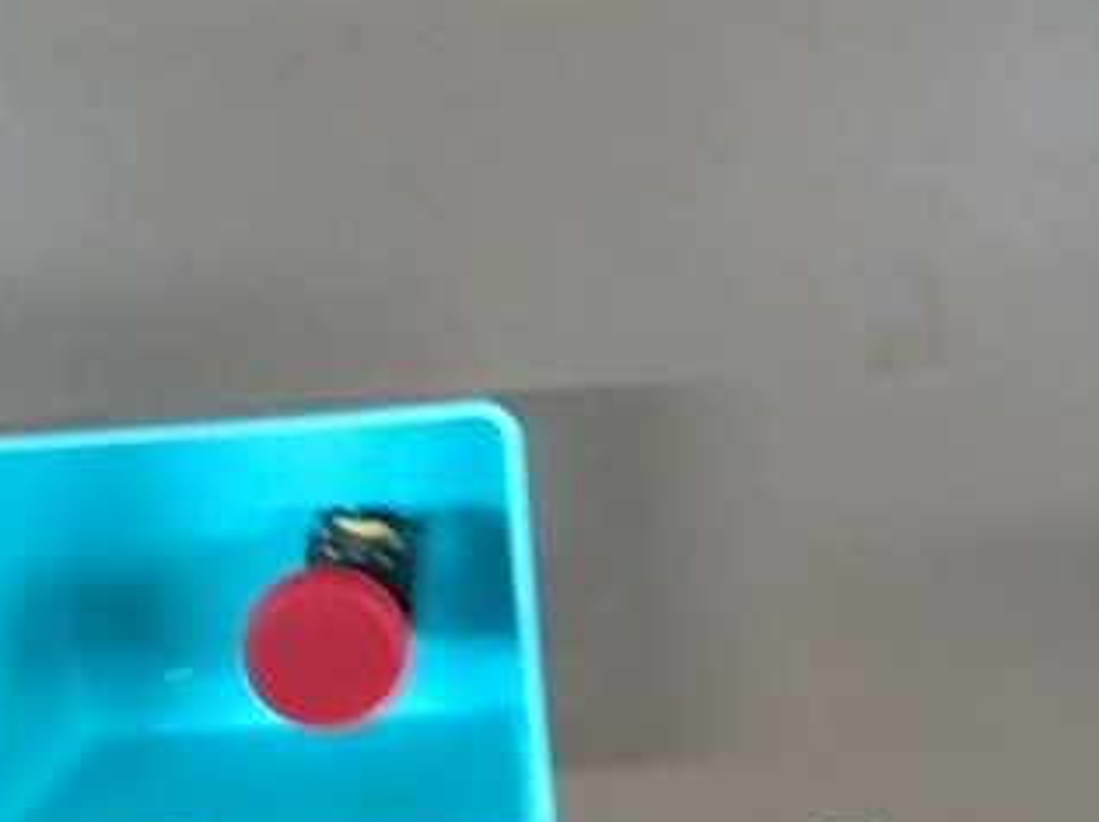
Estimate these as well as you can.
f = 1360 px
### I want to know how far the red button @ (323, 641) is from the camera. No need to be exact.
Approx. 31cm

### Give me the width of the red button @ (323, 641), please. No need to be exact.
Approx. 4cm

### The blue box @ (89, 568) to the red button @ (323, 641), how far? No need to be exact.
Approx. 11cm

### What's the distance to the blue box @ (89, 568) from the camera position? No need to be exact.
Approx. 38cm

